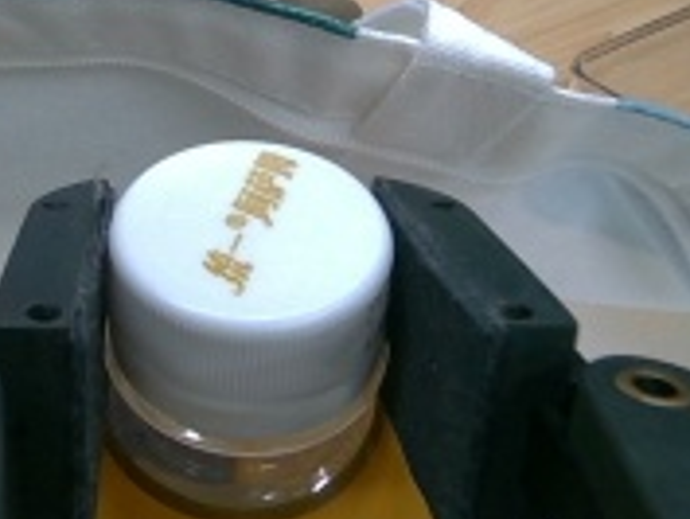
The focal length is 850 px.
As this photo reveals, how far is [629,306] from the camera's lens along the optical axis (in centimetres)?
21.4

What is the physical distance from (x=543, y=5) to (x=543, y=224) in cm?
31.6

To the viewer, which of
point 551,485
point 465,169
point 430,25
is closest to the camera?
point 551,485

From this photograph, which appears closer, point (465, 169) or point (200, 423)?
point (200, 423)

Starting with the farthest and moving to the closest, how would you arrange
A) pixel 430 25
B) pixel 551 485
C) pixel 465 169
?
pixel 465 169, pixel 430 25, pixel 551 485

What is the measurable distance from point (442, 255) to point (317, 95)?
76mm

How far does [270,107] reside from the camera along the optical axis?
163mm

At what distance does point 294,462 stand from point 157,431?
0.044 ft

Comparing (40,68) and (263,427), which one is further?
(40,68)

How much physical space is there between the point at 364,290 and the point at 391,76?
0.075m

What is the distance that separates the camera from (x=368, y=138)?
167 millimetres

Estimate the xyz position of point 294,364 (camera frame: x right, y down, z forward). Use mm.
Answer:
(-5, 10, 80)

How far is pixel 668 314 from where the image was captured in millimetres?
211

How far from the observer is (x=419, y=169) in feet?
0.574

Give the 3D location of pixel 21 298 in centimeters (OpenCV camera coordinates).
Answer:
(-2.9, 0.4, 7.2)

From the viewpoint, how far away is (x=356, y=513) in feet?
0.284

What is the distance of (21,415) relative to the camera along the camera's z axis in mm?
70

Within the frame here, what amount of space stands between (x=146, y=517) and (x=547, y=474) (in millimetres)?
37

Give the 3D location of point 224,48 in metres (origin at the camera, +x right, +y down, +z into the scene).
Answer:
(-0.022, -0.038, 0.150)

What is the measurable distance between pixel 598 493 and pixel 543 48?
0.406 meters

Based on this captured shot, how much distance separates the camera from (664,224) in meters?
0.192

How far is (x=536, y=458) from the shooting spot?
0.081 metres
